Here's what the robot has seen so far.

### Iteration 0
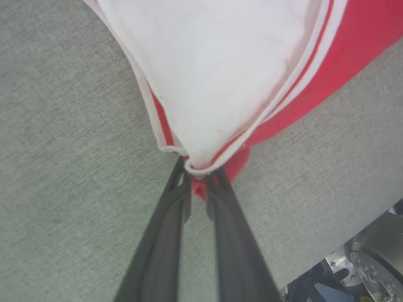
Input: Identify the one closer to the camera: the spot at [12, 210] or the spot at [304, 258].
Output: spot at [12, 210]
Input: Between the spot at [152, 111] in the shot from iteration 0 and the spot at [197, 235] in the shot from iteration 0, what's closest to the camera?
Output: spot at [152, 111] in the shot from iteration 0

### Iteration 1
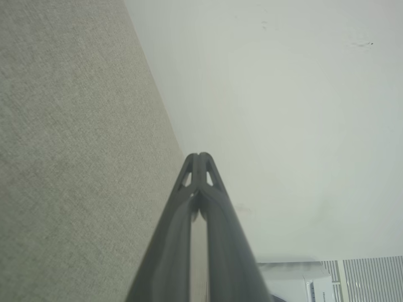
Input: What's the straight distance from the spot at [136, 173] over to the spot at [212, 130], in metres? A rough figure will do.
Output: 0.47
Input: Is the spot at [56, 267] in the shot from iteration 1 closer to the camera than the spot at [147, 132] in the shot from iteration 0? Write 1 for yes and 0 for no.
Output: 0
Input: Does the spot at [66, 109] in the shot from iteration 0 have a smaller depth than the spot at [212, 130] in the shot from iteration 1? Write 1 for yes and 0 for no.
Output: 1
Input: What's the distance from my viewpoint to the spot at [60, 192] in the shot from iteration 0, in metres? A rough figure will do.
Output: 0.13
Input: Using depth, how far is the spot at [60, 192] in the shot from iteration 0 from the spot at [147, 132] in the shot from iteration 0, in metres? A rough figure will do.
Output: 0.06
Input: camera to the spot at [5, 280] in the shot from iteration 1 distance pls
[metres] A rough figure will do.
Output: 0.12
